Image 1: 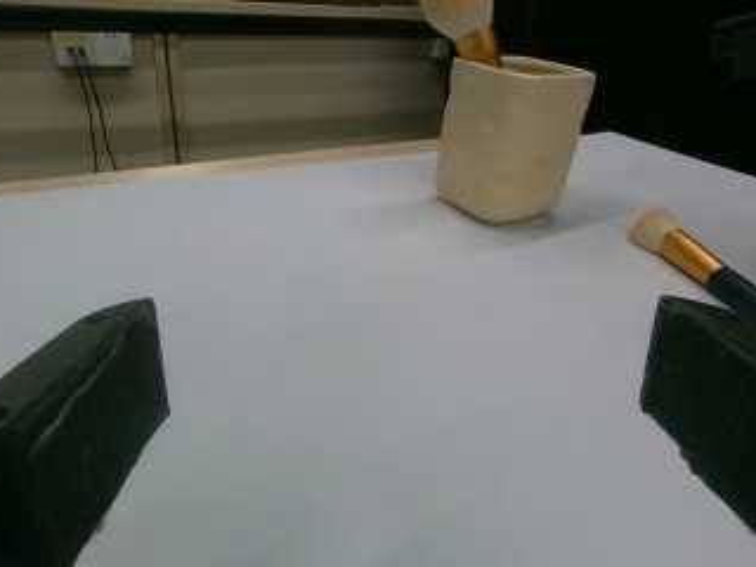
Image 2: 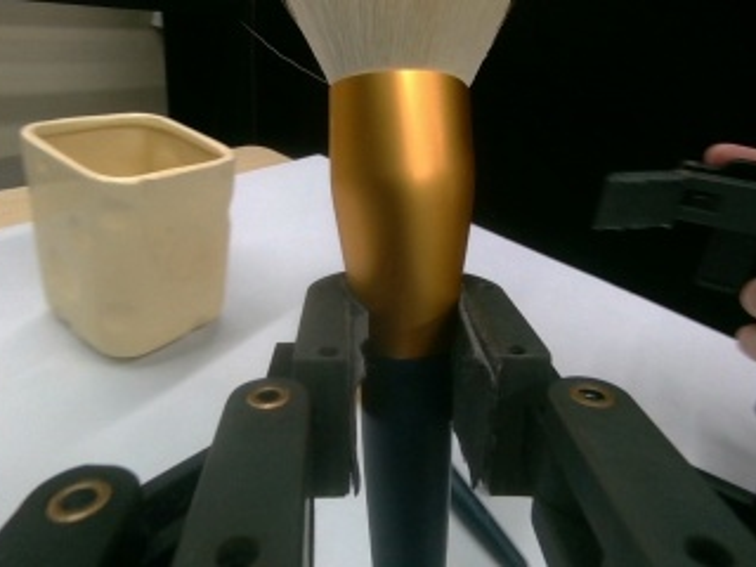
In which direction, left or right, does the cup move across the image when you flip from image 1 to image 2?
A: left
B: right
A: left
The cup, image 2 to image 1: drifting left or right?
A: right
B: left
A: right
